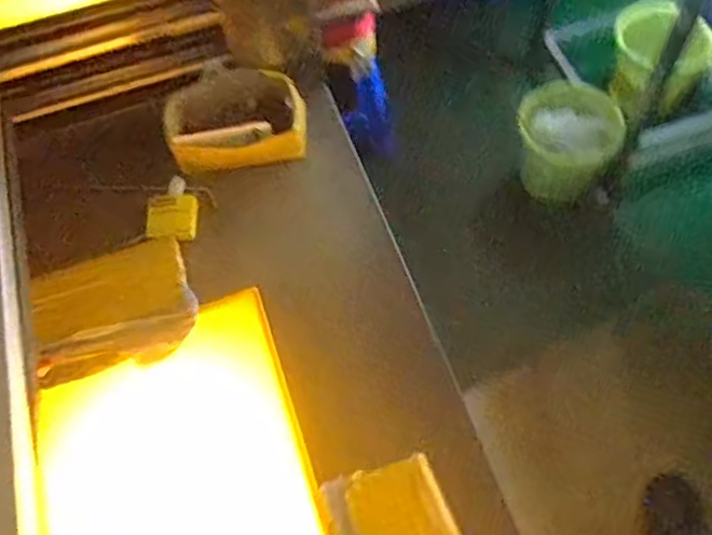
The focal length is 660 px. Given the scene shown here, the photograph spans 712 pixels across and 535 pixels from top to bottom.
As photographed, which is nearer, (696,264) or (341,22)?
(696,264)

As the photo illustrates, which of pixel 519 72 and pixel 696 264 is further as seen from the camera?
pixel 519 72

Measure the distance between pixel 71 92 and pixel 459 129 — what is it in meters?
1.281

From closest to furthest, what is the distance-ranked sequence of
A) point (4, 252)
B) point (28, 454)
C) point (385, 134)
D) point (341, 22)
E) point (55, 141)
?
1. point (28, 454)
2. point (4, 252)
3. point (55, 141)
4. point (341, 22)
5. point (385, 134)

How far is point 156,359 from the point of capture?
87.7cm

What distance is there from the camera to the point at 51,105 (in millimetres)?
956

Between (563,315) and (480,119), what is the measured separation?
2.513 ft

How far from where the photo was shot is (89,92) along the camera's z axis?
0.960m

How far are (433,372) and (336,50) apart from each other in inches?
34.90

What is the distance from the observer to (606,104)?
1.700m

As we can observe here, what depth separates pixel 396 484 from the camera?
74.8 centimetres

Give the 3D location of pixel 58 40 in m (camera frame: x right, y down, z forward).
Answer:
(-0.395, -0.302, 0.876)

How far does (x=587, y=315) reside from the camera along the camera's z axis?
144.5 centimetres

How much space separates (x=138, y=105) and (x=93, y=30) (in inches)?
4.83

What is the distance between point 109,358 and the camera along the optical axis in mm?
870

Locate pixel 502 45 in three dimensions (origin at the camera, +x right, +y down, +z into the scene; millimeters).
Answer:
(417, -633, 1883)

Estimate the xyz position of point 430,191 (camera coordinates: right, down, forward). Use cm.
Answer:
(23.7, -24.0, 208.1)

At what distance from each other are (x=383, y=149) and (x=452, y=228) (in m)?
0.332

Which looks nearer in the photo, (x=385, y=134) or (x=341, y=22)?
(x=341, y=22)

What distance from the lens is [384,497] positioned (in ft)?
2.438

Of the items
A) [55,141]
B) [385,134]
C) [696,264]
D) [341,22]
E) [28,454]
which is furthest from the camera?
[385,134]

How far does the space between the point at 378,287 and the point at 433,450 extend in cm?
28.5

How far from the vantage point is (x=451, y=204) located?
2.091 meters
